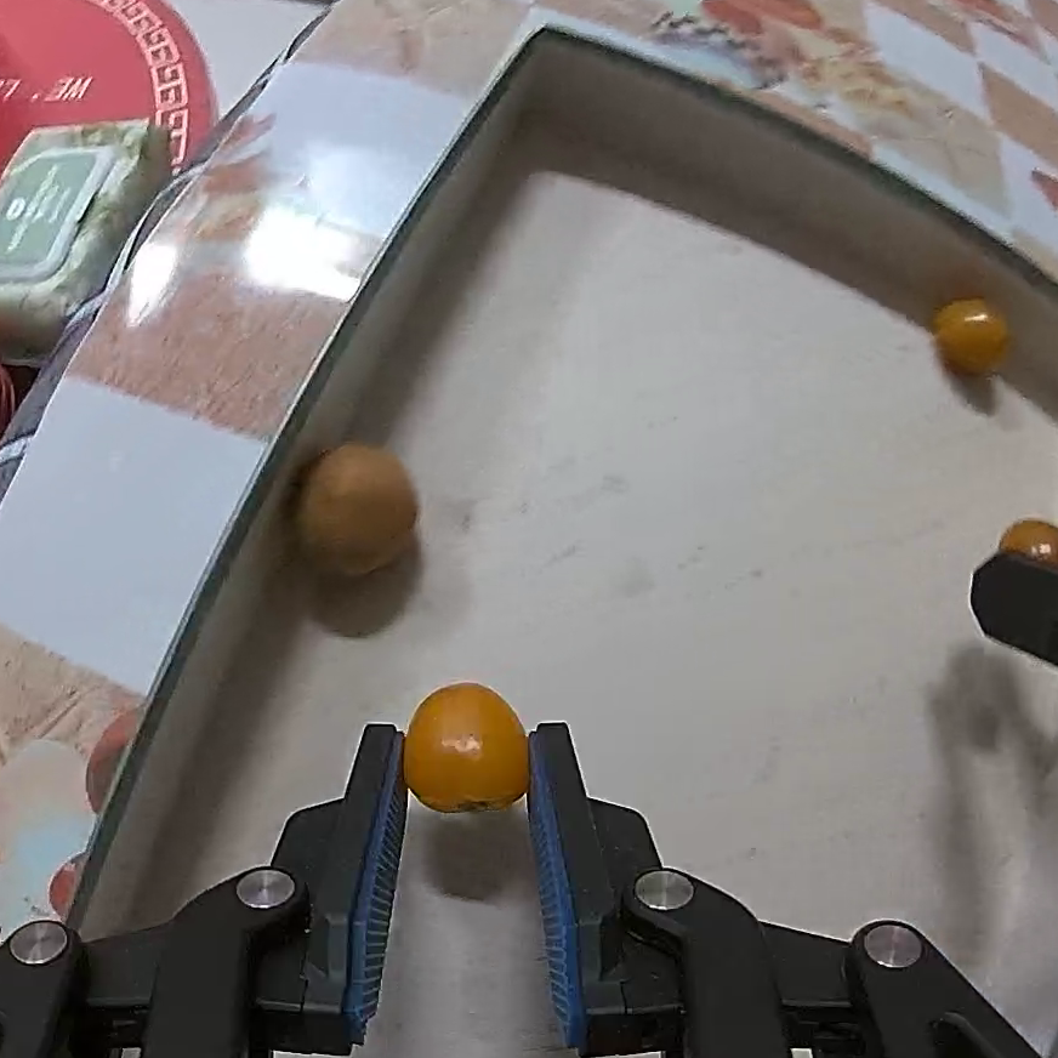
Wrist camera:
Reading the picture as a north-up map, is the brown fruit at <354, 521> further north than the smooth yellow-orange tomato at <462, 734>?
yes
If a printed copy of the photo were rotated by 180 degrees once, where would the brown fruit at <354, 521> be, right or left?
right
